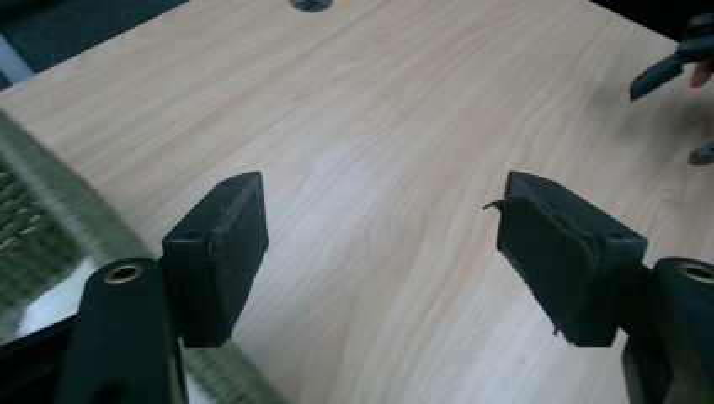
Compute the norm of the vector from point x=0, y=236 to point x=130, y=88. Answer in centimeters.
15.6 cm
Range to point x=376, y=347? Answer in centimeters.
23.2 cm
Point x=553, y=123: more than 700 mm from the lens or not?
no
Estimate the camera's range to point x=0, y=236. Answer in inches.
9.1 in
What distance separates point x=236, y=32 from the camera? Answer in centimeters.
36.9 cm
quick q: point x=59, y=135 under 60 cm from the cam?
yes
